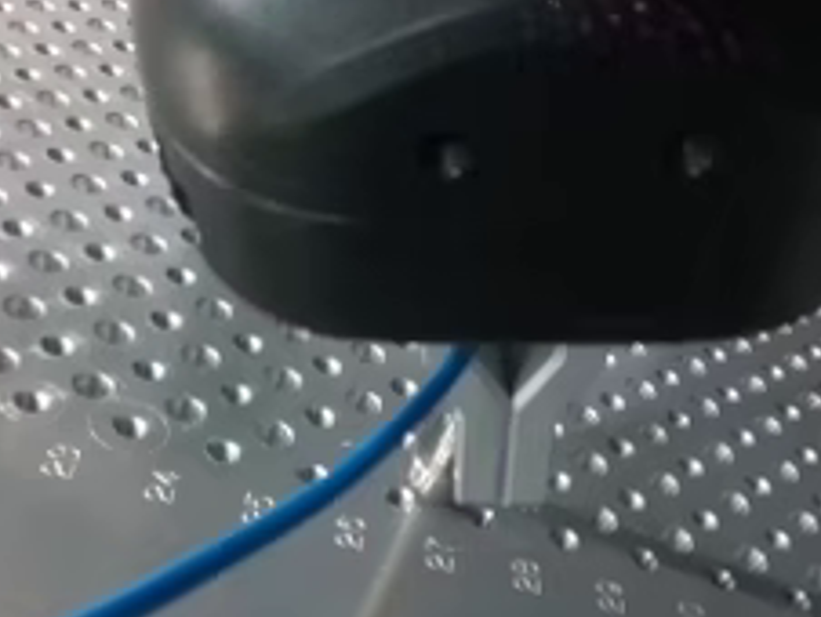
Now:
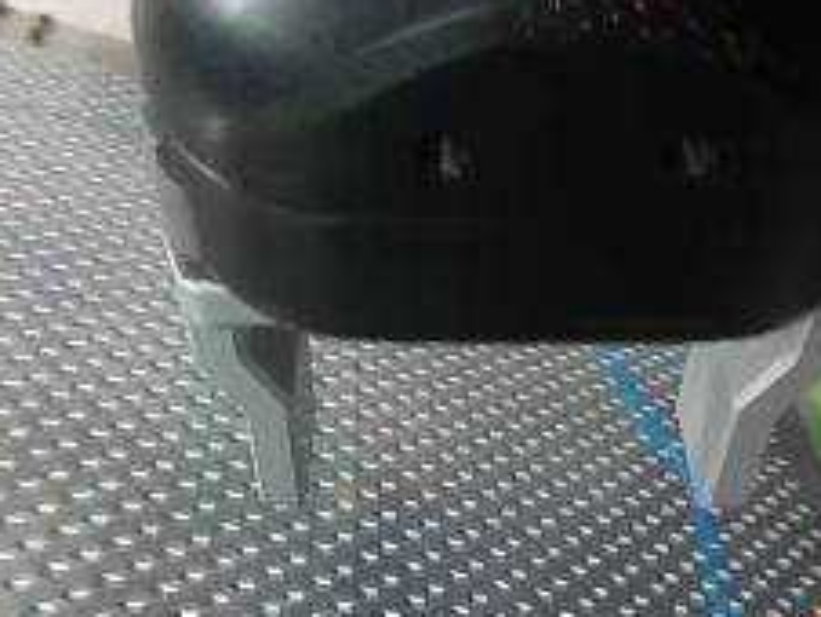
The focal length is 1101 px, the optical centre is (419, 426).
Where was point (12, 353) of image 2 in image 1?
out of view
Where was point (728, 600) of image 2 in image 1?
hidden
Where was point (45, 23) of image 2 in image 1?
out of view
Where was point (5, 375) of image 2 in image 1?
out of view
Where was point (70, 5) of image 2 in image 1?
out of view
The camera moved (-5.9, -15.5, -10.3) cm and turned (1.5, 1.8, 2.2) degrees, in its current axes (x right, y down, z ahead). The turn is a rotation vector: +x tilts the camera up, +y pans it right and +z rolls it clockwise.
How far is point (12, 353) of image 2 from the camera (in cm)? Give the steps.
In image 1: out of view, so can't triangulate
Estimated depth ≈ 49.5 cm
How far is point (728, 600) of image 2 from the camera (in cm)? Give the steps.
In image 1: hidden, so can't triangulate
Estimated depth ≈ 50.8 cm
